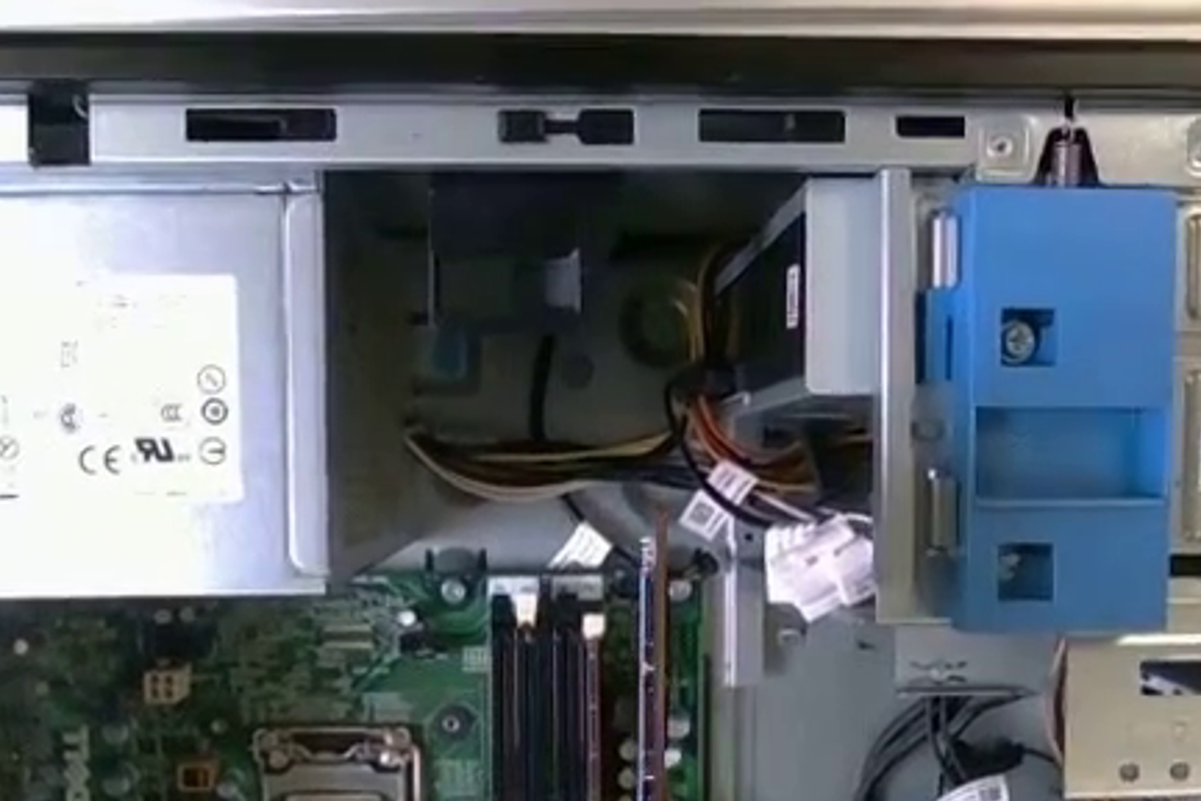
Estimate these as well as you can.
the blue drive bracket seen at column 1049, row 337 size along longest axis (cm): 8.0
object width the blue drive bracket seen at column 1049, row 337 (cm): 4.2
